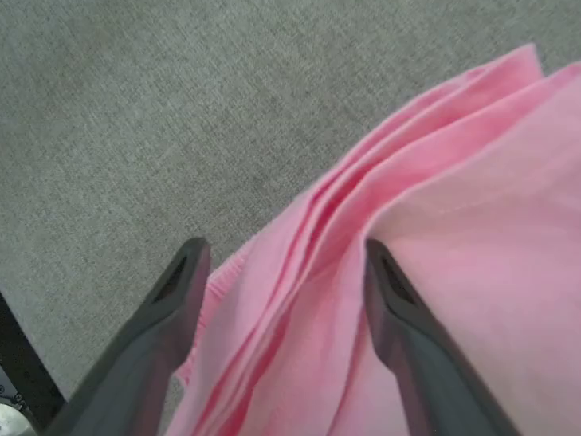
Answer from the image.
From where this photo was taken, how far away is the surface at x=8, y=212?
6.7 in or so.
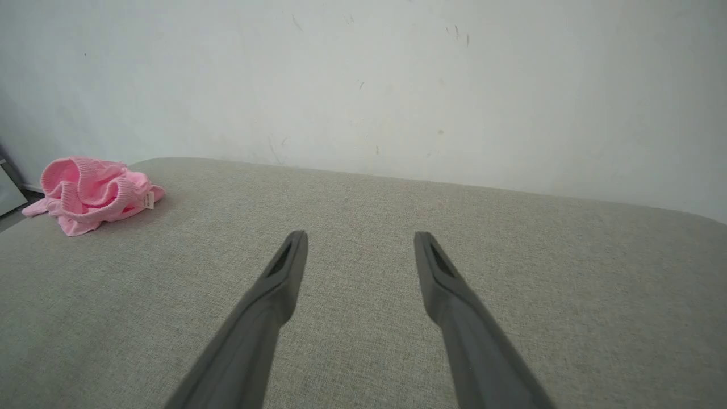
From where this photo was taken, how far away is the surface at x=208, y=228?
13.3 in or so.
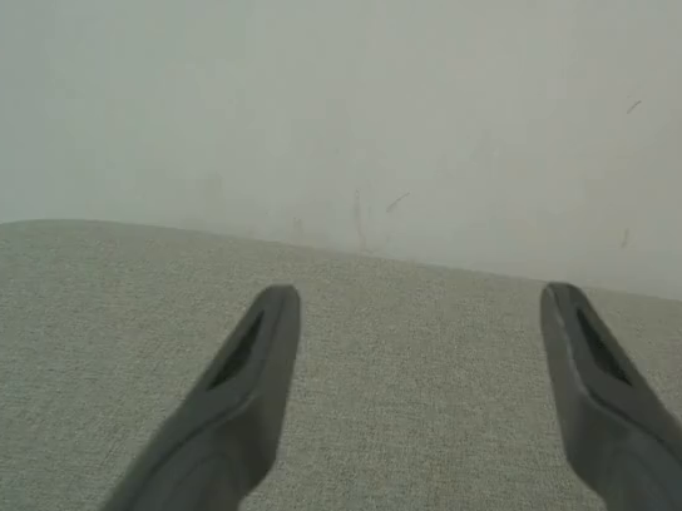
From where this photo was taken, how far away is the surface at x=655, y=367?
13.7 in or so.
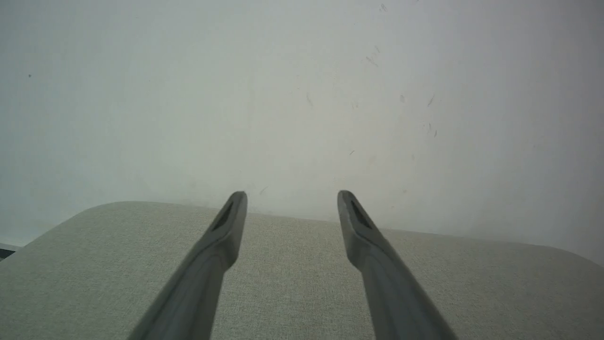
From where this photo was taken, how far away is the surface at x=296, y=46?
18.7 in or so.
